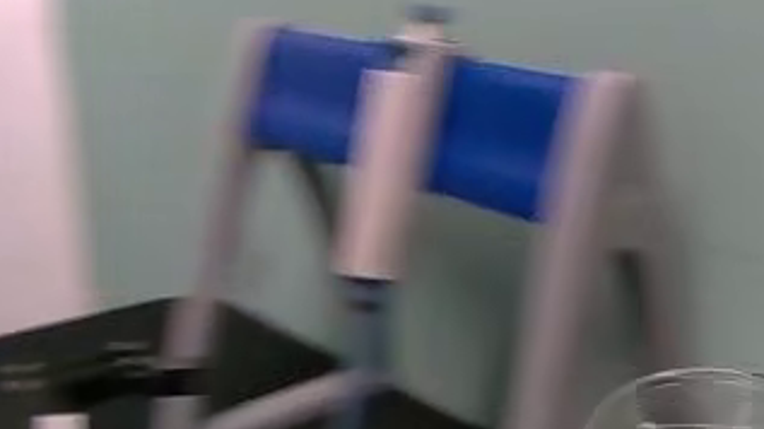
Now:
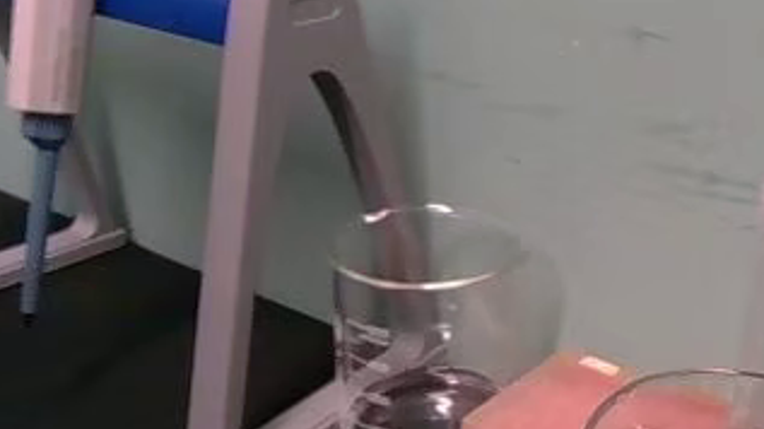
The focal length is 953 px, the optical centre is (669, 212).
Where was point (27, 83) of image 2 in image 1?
[365, 250]
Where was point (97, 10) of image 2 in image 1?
[430, 186]
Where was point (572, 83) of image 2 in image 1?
out of view
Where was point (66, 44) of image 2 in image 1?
[400, 216]
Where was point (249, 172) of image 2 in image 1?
[564, 349]
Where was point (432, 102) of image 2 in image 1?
[716, 275]
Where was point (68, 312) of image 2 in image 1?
out of view
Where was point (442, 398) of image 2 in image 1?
out of view
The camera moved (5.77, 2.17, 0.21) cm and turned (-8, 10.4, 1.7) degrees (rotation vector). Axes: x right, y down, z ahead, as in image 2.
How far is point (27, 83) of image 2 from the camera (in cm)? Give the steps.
Same point in image 1: (365, 250)
Lens distortion: too large to triangulate
Depth: about 41.5 cm
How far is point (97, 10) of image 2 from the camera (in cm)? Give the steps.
Same point in image 1: (430, 186)
Lens distortion: small
Without the rotation = (430, 186) rotated by (8, -10.4, -1.7) degrees = (227, 55)
Parallax in x = 227 - 97 = 130 px
Pixels from centre = 227 - 669 = -442 px
Depth = (focal length * move right - pixels from centre * move ahead) / parallax = (953 * 5.77 - (-442) * 0.21) / 130 = (5498.81 - (-92.82)) / 130 = 5591.63 / 130 = 43.0 cm
